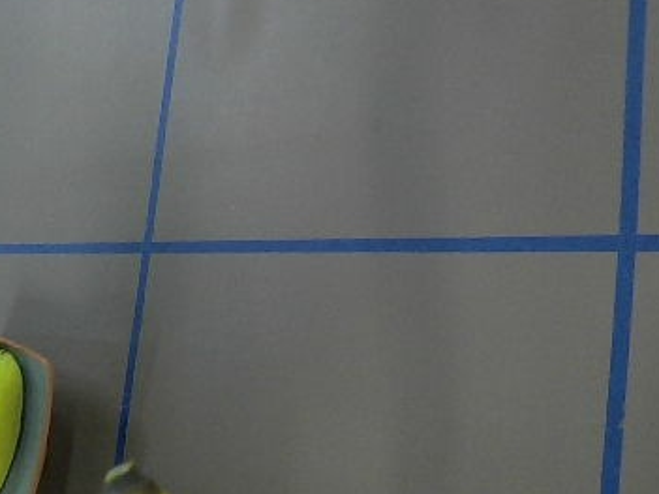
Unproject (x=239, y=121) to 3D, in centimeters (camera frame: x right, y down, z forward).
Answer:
(-6.5, -9.1, 62.4)

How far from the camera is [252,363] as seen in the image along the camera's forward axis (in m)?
0.580

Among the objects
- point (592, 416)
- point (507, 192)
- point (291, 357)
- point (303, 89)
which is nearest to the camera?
point (592, 416)

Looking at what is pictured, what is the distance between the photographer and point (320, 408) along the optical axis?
550 mm

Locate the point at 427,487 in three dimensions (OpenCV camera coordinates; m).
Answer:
(0.056, 0.140, 0.508)

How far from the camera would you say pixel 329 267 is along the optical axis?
567 mm

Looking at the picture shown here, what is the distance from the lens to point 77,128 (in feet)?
2.306

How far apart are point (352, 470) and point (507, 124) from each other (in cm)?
22.9

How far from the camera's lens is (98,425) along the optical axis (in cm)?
64.2

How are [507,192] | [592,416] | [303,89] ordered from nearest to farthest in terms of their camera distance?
[592,416], [507,192], [303,89]

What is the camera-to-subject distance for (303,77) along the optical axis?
0.607 metres

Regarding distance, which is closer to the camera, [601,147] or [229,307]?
[601,147]

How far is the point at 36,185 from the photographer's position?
0.716m

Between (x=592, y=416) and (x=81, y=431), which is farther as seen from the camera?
(x=81, y=431)

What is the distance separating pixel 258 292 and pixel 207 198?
0.279ft

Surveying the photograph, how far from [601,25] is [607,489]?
26.1 cm

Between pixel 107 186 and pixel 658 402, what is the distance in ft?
1.391

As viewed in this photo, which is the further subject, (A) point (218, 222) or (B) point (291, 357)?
(A) point (218, 222)

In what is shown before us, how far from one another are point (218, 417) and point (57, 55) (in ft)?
1.172

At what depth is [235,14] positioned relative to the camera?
646 mm

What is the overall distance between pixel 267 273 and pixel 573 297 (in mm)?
201

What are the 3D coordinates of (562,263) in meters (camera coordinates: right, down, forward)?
(0.130, 0.010, 0.500)

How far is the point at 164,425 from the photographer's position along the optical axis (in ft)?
1.991
